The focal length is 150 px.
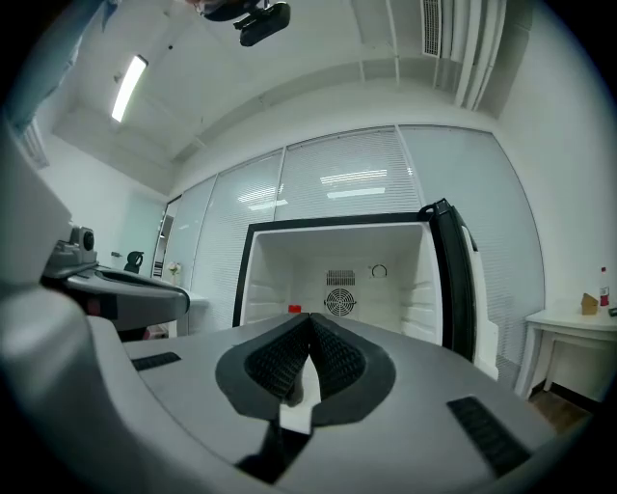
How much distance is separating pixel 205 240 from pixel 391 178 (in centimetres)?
191.1

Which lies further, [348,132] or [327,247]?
[348,132]

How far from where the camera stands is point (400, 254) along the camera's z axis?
1.150 feet

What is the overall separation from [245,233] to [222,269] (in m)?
0.423

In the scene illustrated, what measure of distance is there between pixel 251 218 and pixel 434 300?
4.451 ft

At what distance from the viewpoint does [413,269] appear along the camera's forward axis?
0.291 meters

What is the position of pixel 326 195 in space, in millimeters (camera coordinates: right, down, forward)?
(120, -338, 1071)

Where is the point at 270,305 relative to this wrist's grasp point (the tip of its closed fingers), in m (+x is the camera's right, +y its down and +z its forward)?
(-0.102, 0.124, 0.261)

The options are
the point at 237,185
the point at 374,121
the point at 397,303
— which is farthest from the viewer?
the point at 237,185

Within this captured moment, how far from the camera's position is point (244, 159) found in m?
1.582

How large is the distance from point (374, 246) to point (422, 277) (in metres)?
0.137

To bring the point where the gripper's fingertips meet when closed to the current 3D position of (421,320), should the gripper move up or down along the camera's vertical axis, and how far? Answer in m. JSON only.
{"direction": "down", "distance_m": 0.111}

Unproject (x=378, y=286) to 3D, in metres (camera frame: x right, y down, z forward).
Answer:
(0.209, 0.142, 0.414)

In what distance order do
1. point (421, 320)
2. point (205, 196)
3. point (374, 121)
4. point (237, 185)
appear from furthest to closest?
point (205, 196) → point (237, 185) → point (374, 121) → point (421, 320)

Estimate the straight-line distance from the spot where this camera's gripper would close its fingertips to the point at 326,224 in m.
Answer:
0.217

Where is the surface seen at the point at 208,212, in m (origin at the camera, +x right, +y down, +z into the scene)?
(-1.258, -0.337, 1.574)

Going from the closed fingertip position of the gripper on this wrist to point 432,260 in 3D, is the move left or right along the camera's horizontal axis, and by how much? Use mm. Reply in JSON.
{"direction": "right", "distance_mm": 230}

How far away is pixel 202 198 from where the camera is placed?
173.4 cm

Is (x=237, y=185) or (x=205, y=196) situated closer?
(x=237, y=185)

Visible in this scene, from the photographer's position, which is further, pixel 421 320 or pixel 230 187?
pixel 230 187

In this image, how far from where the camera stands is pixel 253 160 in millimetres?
1518

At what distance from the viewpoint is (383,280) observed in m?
0.416

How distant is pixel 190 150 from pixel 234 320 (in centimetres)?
401.6

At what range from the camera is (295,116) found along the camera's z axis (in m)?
1.512

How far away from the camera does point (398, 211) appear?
853 millimetres

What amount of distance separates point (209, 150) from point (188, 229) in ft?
5.305

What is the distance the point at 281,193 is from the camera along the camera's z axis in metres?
1.225
